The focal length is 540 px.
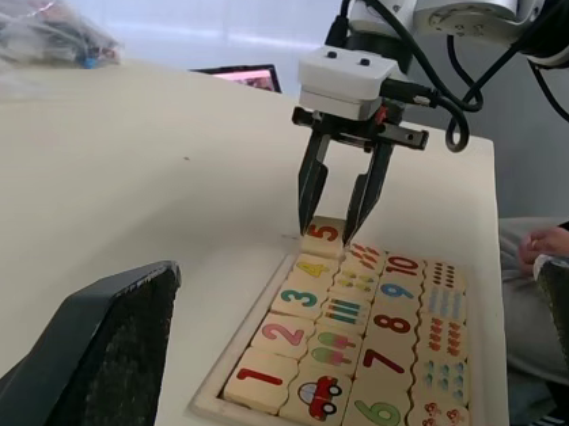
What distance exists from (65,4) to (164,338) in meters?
0.857

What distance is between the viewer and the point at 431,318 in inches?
12.60

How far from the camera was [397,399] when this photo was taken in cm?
25.5

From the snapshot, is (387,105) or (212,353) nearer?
(212,353)

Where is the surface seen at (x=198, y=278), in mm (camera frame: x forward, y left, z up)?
(341, 53, -41)

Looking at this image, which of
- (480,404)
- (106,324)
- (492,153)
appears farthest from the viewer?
(492,153)

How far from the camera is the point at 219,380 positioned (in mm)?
258

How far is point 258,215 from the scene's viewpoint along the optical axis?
43.3cm

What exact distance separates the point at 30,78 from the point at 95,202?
0.371m

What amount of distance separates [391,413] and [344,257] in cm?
14.5

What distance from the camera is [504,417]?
0.261 m

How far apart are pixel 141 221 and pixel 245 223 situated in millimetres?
76

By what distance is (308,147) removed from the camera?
0.369 metres

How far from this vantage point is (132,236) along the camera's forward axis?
1.238ft

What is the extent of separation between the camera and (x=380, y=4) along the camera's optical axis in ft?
1.101

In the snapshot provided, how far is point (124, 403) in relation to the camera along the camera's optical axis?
7.5 cm

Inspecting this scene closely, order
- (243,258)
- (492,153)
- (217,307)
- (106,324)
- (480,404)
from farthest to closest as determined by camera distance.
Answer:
(492,153) > (243,258) > (217,307) > (480,404) > (106,324)

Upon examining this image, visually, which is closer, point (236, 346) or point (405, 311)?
point (236, 346)

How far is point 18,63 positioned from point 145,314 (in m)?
0.783

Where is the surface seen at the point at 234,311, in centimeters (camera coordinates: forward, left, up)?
(31.3, 2.8, -5.7)

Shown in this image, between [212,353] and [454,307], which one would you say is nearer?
[212,353]

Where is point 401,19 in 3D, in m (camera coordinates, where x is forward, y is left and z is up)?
(0.340, -0.075, 0.124)

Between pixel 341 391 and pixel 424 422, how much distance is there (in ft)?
0.134
